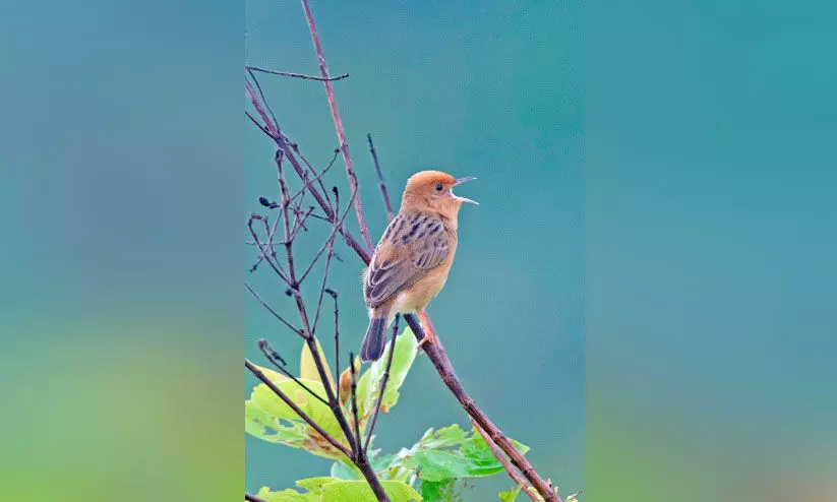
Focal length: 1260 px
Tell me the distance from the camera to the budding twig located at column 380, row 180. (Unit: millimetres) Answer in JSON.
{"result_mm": 630}
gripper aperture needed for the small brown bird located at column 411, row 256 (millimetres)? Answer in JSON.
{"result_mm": 40}
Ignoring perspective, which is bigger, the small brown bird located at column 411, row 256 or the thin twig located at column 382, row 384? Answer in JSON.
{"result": "small brown bird"}
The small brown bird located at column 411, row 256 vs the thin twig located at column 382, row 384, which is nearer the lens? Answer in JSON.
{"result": "thin twig"}
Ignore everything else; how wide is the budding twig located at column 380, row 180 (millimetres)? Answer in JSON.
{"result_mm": 3}
